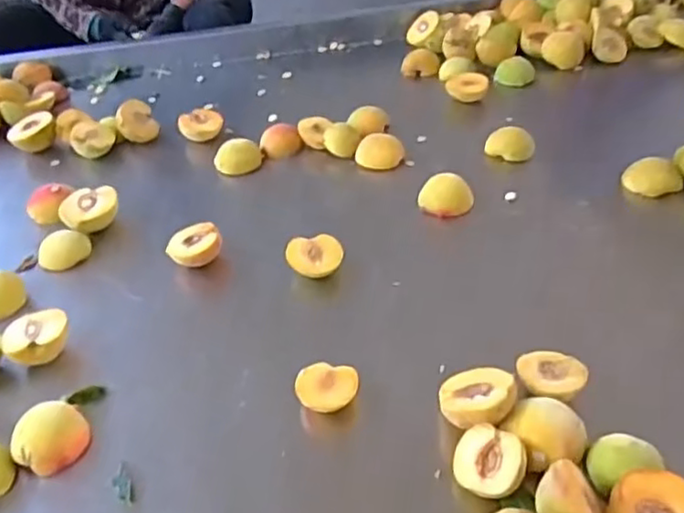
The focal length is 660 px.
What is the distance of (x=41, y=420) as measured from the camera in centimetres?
56.1

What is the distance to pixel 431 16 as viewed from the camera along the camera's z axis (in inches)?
45.85

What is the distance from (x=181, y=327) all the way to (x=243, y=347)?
7.6cm

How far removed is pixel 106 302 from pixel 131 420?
0.181 m

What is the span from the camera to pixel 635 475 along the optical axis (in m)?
0.485

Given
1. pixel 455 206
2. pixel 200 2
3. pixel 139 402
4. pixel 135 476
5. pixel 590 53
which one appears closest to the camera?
pixel 135 476

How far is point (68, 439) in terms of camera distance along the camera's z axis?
0.559m

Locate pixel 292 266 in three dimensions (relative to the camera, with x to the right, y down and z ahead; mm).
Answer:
(-53, 11, 713)

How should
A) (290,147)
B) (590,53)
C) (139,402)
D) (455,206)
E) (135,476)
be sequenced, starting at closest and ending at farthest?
1. (135,476)
2. (139,402)
3. (455,206)
4. (290,147)
5. (590,53)

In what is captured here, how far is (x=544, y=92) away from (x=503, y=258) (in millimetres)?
429

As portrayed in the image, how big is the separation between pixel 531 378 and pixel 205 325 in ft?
1.069

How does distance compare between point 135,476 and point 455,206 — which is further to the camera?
point 455,206

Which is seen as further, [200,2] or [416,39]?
[200,2]

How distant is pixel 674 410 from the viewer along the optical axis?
26.14 inches

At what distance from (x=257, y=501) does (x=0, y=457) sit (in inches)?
8.54

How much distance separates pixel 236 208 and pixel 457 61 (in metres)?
0.474

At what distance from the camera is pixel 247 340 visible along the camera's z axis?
0.665 meters

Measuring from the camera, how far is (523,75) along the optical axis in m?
1.040

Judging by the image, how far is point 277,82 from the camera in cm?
110.5

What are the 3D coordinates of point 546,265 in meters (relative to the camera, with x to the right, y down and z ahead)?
(0.213, 0.009, 0.701)

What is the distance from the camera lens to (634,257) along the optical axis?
28.30 inches

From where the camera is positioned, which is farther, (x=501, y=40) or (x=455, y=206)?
(x=501, y=40)

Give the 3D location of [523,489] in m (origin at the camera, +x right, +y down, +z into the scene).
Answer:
(0.137, 0.176, 0.507)
